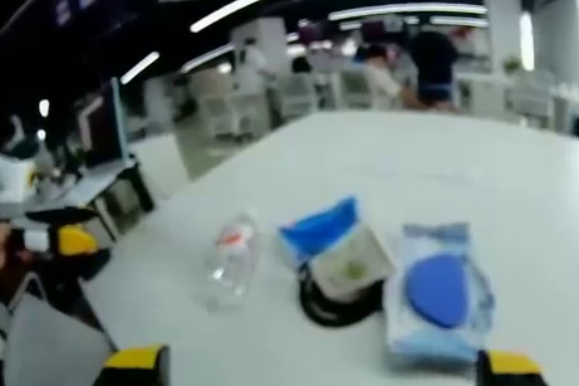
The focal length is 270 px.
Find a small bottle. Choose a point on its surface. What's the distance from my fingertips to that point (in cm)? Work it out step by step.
Where the fingertips would meet: at (340, 342), depth ≈ 12.8 cm
Small bottle: at (232, 260), depth ≈ 32.9 cm
Forward = object depth - fingertip depth = 32.9 - 12.8 = 20.1 cm
Right of the fingertips ≈ -12.0 cm
Down from the fingertips ≈ -2.0 cm
Total distance = √(forward² + right² + down²) = √(20.1² + (-12.0)² + (-2.0)²) = 23.5 cm
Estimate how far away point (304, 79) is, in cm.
265.5
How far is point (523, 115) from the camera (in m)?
2.083
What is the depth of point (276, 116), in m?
3.207
